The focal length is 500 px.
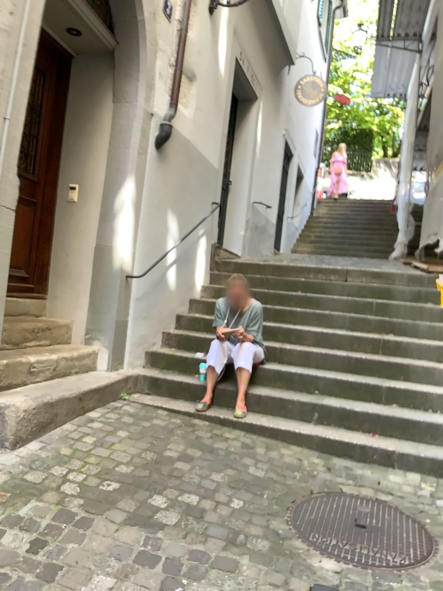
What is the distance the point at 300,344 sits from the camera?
15.0 feet

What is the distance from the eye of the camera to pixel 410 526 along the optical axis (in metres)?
2.51

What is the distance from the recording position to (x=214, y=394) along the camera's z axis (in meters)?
4.11

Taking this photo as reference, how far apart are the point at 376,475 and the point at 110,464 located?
161 centimetres

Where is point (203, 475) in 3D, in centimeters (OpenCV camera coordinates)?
(-11, 102, 278)

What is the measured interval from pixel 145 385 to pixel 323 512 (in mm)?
2079

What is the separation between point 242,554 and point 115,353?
246cm

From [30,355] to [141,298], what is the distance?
135cm

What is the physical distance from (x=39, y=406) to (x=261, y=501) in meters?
1.38

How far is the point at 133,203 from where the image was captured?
416 centimetres

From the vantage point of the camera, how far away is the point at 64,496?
2.37m

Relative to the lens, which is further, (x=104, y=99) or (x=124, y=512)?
(x=104, y=99)

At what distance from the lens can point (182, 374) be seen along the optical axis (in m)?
4.41

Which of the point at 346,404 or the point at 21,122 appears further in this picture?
the point at 346,404

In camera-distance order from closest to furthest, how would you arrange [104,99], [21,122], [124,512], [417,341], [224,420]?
[124,512] → [21,122] → [224,420] → [104,99] → [417,341]

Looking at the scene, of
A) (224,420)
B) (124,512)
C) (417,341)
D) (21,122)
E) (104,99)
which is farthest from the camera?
(417,341)

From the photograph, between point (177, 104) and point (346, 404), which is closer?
point (346, 404)

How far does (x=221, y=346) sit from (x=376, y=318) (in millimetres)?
1840

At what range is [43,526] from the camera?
7.04 feet

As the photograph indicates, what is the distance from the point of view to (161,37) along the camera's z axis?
4355 mm

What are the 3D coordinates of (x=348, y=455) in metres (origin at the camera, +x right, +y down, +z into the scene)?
(0.83, 1.06, 3.28)

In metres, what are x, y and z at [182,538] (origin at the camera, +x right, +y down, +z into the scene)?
(-0.18, 1.07, 2.17)

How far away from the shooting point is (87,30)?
3.85 metres
